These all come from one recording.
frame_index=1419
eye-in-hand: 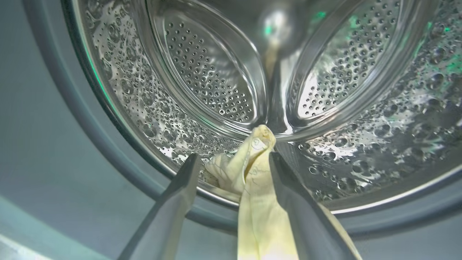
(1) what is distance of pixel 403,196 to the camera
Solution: 142 millimeters.
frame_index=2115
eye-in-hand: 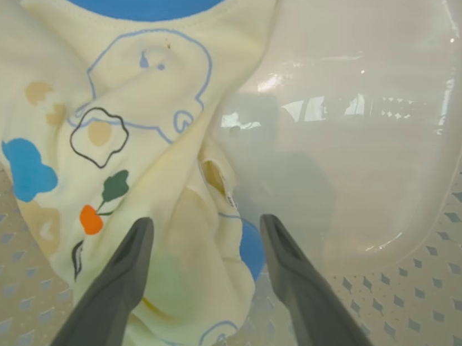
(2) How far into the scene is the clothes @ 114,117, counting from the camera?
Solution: 109 millimeters.
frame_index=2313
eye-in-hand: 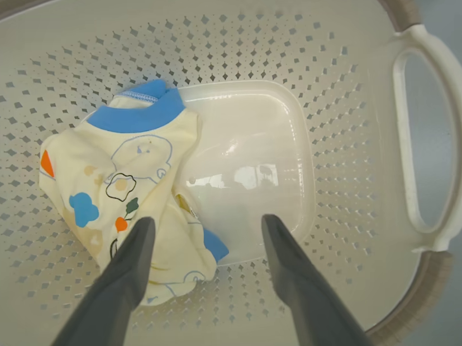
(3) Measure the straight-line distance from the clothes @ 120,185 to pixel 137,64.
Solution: 102 millimeters.
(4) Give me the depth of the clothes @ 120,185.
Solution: 227 millimeters.
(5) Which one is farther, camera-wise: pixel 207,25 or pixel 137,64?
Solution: Pixel 137,64.
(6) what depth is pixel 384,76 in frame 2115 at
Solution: 150 millimeters.
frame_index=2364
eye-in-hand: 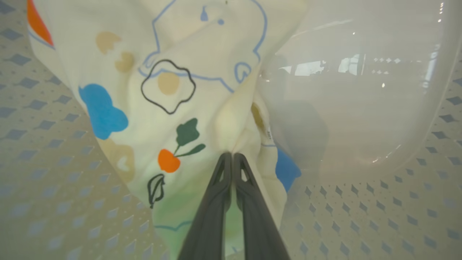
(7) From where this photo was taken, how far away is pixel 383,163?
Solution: 153 millimeters.
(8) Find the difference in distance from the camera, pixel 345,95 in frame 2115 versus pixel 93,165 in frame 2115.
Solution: 45 millimeters.
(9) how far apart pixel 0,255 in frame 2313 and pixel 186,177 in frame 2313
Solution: 160 millimeters.
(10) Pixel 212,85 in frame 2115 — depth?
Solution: 128 millimeters.
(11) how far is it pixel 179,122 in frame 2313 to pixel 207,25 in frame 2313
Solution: 82 millimeters.
